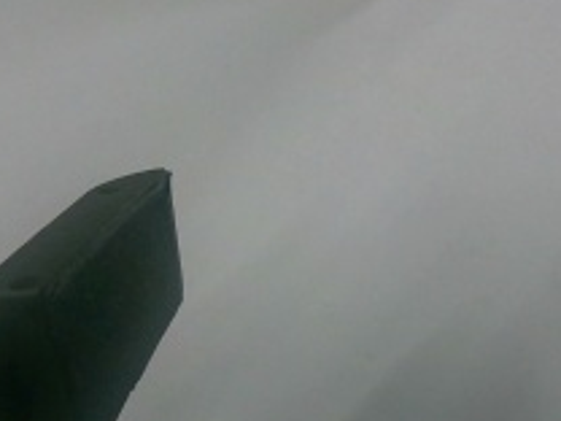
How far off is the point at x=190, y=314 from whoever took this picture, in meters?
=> Approx. 0.156 meters
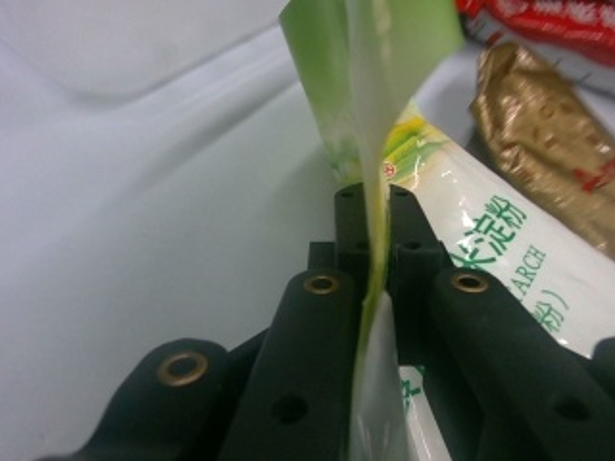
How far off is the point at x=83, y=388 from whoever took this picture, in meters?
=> Approx. 0.108 meters
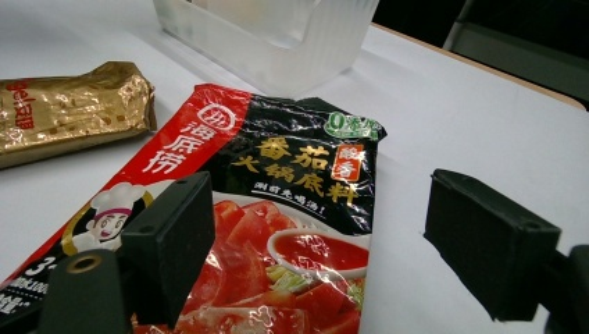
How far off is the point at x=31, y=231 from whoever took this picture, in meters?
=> Approx. 0.165 meters
